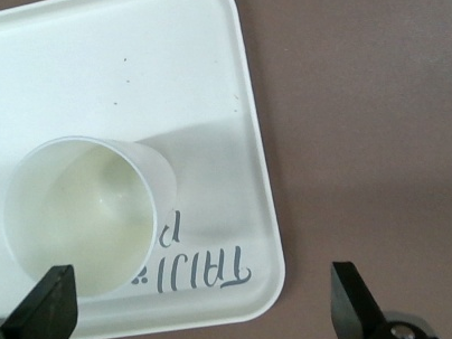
> Placing a thin print of this photo face down on a lightbox and looking down through the paper, which side would the tray near (96,55) appear on: left or right?
right
> Say the cup near (84,213) is blown leftward. Does it drift toward the middle or the edge of the image?
the edge
> Cropping away the half of the image without the part of the tray near (96,55), which half would be kept, right or left?
left
> If you had to point to where the cup near (84,213) is, would you point right or left of centre?
left
